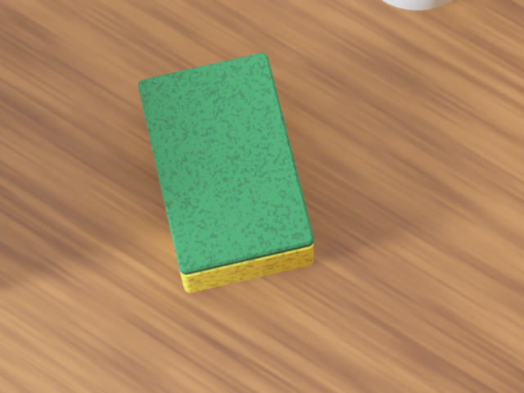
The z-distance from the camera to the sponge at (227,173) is 74.1cm.
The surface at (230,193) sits 73.8cm from the camera.
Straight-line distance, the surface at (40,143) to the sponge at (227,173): 10.0cm.
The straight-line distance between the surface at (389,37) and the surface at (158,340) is 17.9cm.
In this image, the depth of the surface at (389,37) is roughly 80.0cm.
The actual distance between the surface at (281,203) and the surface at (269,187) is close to 0.9cm.
